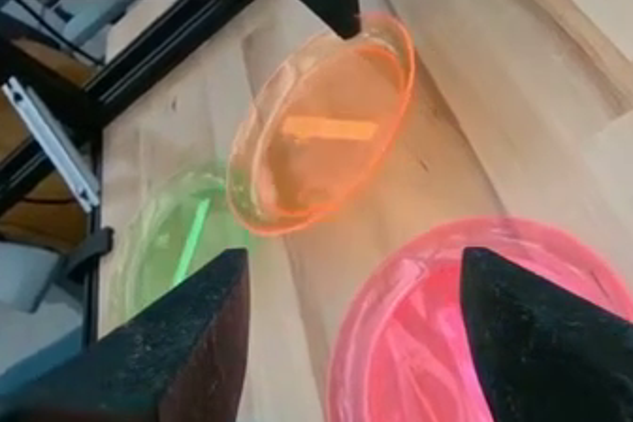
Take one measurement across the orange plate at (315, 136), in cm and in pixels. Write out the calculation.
Physical size: about 17.9 cm
Opposite edges: (243, 221), (402, 27)
Size in the image = sqrt((402 - 243)^2 + (221 - 27)^2) = 251 px
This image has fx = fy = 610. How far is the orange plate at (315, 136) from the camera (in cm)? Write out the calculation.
Depth = focal length * physical size / size in the image = 610 * 17.9 / 251 = 43.5 cm
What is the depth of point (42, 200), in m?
0.91
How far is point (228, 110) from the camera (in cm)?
52.9
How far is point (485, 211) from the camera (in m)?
0.33
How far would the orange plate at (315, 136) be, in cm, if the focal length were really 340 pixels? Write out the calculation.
Depth = focal length * physical size / size in the image = 340 * 17.9 / 251 = 24.2 cm
